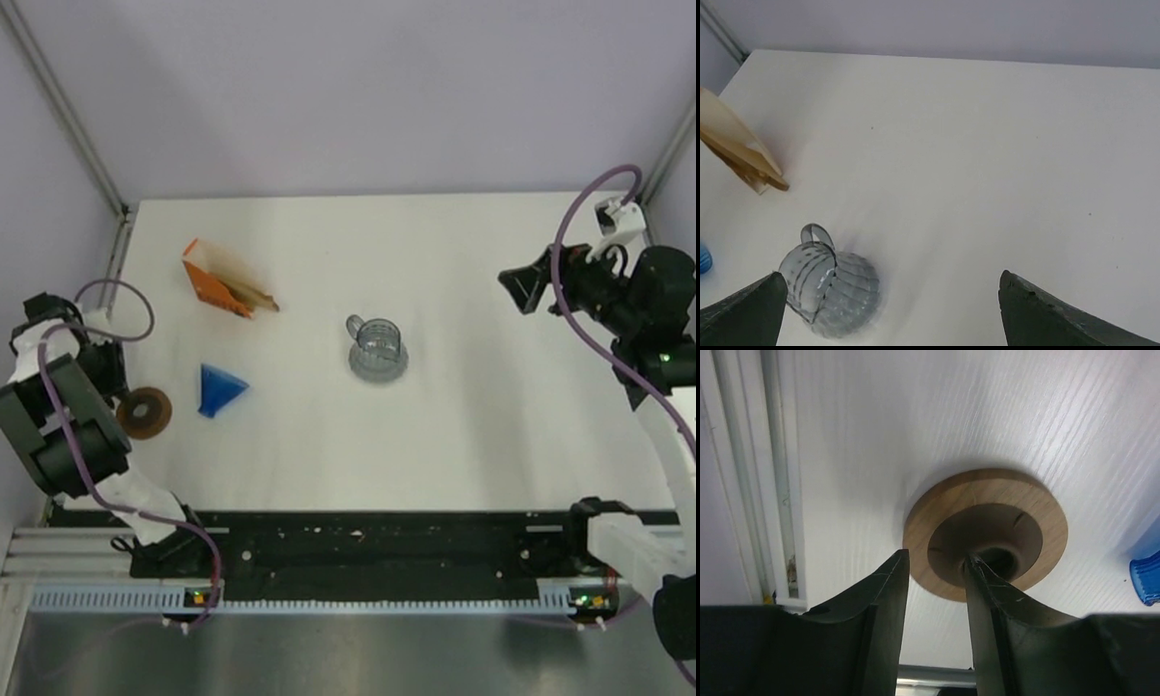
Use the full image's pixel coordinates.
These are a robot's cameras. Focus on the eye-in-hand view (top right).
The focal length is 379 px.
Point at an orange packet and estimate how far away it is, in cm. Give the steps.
Position in the image: (734, 140)
Edges: (719, 158), (749, 129)
Size in pixels = sqrt((749 - 719)^2 + (158 - 129)^2) = 42 px
Real size: about 6.7 cm
Distance = focal length * real size / size in pixels = 379 * 6.7 / 42 = 60.5 cm
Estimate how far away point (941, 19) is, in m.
0.584
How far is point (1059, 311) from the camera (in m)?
0.101
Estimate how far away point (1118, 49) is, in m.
0.502
